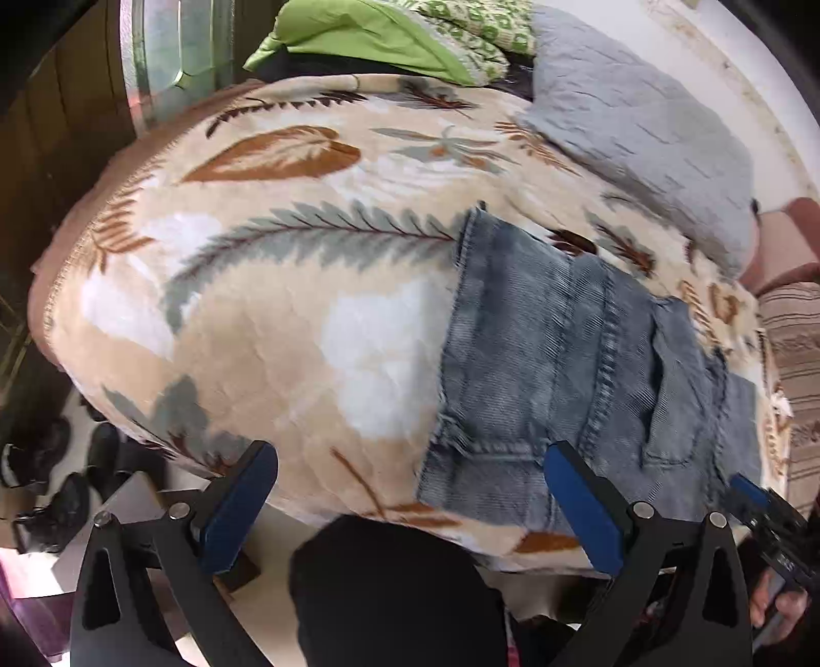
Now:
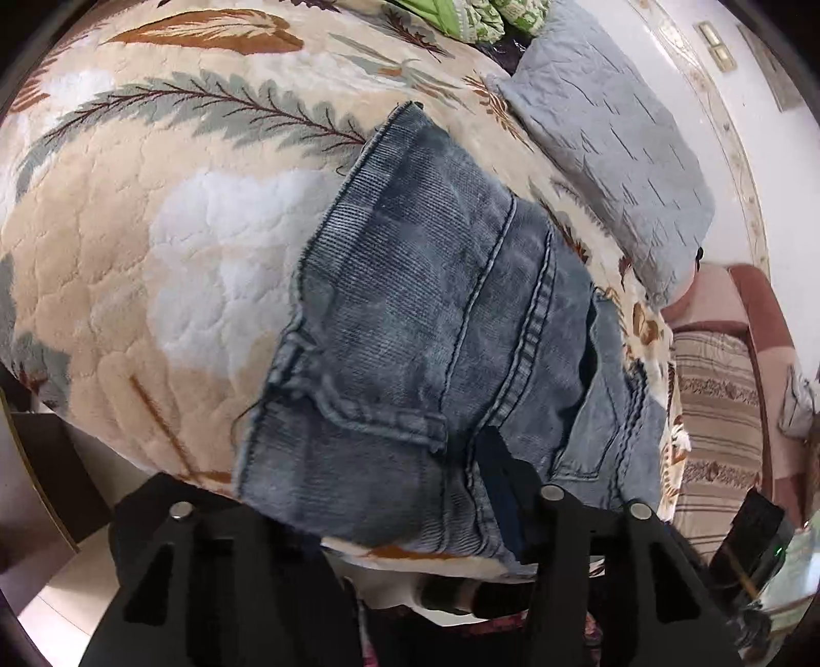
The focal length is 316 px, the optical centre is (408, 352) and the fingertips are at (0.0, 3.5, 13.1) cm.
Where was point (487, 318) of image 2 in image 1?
[572, 362]
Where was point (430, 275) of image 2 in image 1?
[525, 346]
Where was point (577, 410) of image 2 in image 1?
[652, 412]
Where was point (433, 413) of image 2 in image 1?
[542, 438]
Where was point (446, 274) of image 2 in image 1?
[536, 341]
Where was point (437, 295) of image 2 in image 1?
[533, 357]
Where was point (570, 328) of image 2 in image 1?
[636, 350]
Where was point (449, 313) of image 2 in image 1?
[544, 367]
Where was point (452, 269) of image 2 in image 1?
[541, 336]
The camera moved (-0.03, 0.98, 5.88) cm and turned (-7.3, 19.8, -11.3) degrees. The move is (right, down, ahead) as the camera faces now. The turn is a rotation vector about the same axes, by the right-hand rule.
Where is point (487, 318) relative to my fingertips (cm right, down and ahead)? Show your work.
Match in image 1: (572, 362)
Lens distortion: too large to triangulate
Depth by eye ≈ 12.8 cm
Right of the camera = (x − centre x) × depth / focal length = (487 − 408) × 12.8 / 316 = 3.2 cm
Down from the camera = (y − centre y) × depth / focal length = (318 − 352) × 12.8 / 316 = -1.4 cm
From the fingertips = (right, down, depth) − fingertips = (3.2, -1.4, 12.8) − (0.0, 3.5, 13.1) = (3.2, -4.9, -0.3) cm
Would closing now pinch that exact spot? no
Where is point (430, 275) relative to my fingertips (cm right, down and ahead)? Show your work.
Match in image 1: (525, 346)
Lens distortion: small
Without the rotation = (525, 346) rotated by (7.3, -19.8, 11.3) degrees = (415, 318)
Disparity in y = 318 − 275 = 43 px
Pixels from centre = 318 − 352 = -34 px
Depth = (focal length × move down − pixels from centre × move ahead) / disparity = (316 × 0.98 − (-34) × 5.88) / 43 = (309.68 − (-199.92)) / 43 = 509.6 / 43 = 11.9 cm
Right of the camera = (x − centre x) × depth / focal length = (430 − 408) × 11.9 / 316 = 0.8 cm
Down from the camera = (y − centre y) × depth / focal length = (275 − 352) × 11.9 / 316 = -2.9 cm
From the fingertips = (right, down, depth) − fingertips = (0.8, -2.9, 11.9) − (0.0, 3.5, 13.1) = (0.8, -6.4, -1.2) cm
Would closing now pinch that exact spot? no
